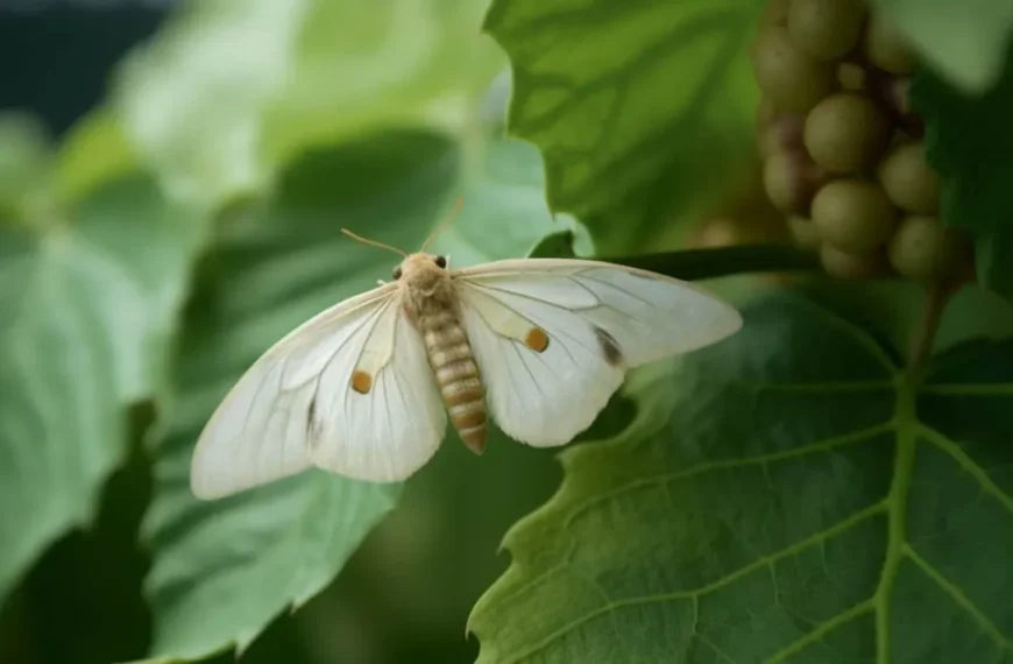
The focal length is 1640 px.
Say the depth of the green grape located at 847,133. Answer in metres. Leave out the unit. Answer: 0.143
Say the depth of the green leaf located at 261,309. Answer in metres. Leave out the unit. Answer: 0.190
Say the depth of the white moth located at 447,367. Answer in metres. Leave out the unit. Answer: 0.144
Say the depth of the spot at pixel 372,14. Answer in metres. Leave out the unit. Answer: 0.227
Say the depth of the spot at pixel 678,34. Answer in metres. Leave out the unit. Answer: 0.153
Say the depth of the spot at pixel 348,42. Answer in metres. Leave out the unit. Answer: 0.226
